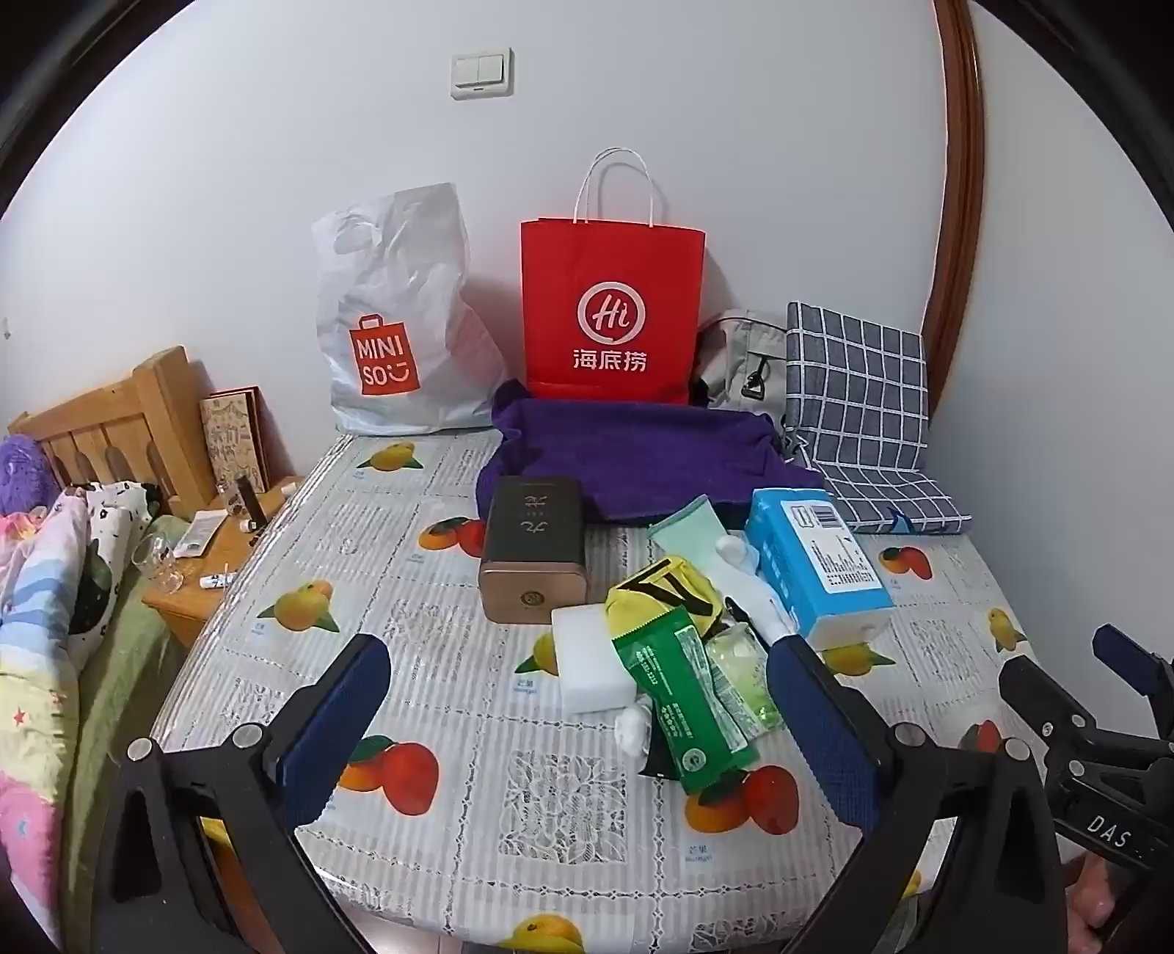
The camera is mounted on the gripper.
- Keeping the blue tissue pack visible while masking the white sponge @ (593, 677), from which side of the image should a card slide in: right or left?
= left
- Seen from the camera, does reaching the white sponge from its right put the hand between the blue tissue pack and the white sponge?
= yes
